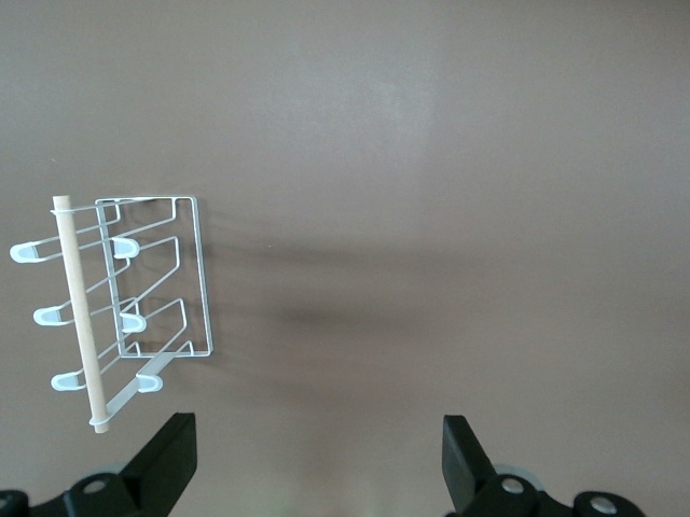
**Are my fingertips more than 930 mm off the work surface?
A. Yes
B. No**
B.

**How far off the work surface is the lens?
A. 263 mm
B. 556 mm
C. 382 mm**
B.

